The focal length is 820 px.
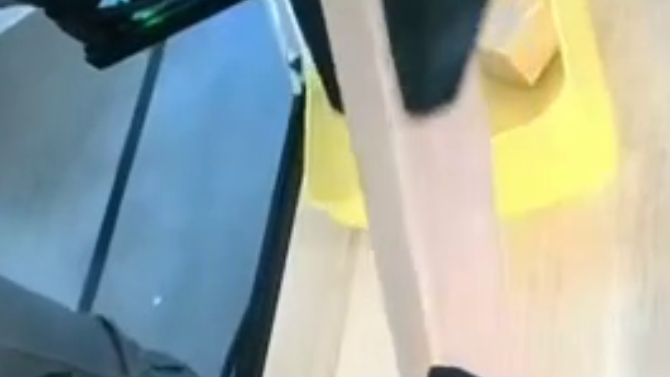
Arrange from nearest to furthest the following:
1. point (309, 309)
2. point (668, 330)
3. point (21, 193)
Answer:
1. point (668, 330)
2. point (309, 309)
3. point (21, 193)

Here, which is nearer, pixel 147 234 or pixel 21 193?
pixel 147 234

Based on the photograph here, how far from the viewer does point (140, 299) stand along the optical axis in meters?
2.00

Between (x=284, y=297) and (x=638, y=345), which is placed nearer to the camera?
(x=638, y=345)

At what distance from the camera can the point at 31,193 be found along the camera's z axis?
2690mm

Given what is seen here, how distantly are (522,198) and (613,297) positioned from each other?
2.19 inches

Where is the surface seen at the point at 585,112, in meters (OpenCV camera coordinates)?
(0.095, -0.029, 0.348)

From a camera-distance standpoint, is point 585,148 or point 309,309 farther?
point 309,309

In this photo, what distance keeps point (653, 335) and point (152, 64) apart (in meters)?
2.34

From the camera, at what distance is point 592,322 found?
353 mm

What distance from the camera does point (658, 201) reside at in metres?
0.36

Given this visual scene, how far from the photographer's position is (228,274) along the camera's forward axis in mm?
1826

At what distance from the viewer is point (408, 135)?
0.549 ft

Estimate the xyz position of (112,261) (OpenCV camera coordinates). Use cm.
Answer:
(-60.3, 19.6, 215.9)

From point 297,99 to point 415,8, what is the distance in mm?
388

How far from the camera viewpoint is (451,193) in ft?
0.58

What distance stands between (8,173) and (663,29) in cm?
283.4

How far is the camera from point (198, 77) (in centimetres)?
232.1

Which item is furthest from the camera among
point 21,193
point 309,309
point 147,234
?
point 21,193

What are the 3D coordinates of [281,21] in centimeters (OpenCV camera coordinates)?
(-3.6, -10.6, 53.8)

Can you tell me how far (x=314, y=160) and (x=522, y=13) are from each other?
4.61 inches

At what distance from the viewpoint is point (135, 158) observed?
2345 millimetres

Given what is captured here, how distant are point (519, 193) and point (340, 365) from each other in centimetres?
12.3
